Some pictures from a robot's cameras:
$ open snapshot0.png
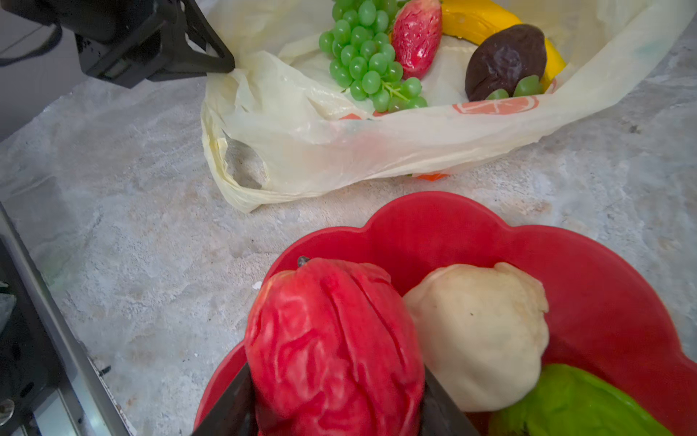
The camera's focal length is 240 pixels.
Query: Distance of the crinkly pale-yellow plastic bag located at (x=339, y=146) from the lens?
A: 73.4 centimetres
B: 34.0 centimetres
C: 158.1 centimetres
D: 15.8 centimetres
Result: D
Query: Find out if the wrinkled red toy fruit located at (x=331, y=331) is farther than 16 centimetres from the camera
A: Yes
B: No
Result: B
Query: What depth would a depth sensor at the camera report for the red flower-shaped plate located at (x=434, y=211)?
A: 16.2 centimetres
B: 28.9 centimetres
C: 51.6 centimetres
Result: A
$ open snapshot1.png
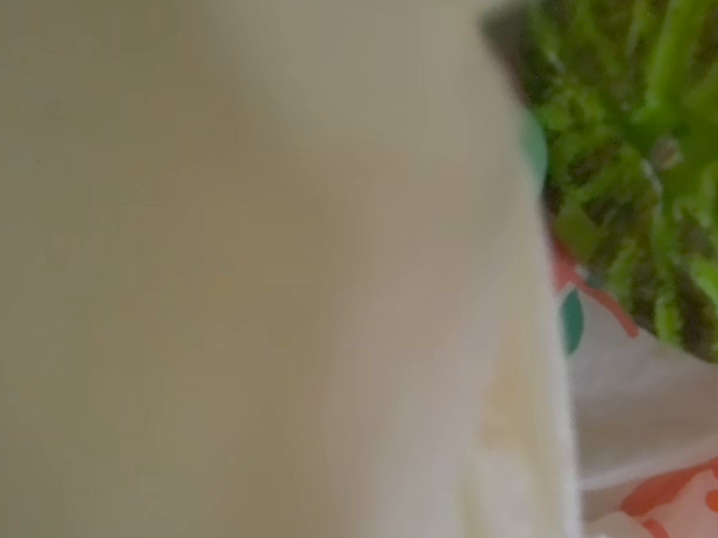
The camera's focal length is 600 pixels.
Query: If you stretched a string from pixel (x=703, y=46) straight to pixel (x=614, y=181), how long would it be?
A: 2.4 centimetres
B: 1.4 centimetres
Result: A
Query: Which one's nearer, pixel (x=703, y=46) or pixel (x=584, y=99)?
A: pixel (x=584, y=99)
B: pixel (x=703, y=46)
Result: B
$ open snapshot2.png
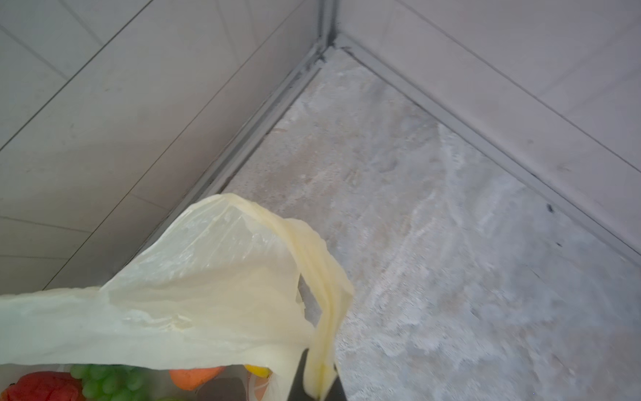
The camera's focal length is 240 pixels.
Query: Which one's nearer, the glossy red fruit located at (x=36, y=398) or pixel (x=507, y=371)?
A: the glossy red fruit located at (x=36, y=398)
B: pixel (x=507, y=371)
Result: A
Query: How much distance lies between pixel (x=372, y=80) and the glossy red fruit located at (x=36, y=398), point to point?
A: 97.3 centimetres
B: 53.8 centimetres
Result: B
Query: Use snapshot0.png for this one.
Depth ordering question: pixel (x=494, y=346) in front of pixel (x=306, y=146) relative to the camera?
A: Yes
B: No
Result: A
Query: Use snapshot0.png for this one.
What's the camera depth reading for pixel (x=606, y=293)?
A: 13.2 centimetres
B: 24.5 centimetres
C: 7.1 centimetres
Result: A
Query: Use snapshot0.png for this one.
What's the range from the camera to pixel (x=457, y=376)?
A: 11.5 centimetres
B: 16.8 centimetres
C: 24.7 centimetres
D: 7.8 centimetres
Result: A
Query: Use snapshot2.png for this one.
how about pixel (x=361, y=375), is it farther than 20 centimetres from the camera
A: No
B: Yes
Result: B
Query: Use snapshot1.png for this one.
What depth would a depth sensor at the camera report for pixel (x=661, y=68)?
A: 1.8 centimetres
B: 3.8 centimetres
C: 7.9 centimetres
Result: C
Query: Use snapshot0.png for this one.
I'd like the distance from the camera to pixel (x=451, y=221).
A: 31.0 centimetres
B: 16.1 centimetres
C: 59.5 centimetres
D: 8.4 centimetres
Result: B
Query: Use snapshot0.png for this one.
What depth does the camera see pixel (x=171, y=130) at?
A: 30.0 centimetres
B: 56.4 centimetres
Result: A
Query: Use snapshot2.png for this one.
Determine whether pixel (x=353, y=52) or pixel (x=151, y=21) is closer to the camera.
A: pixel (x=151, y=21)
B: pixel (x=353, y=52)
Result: A
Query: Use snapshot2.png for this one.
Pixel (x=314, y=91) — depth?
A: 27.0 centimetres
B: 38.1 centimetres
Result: B
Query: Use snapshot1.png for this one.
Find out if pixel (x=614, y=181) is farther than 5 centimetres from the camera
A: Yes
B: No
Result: A
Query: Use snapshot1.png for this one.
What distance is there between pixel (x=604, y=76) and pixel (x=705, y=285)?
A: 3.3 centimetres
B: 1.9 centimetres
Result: A
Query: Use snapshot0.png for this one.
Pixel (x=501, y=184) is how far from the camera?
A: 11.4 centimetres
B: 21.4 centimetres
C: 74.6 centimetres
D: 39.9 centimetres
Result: B
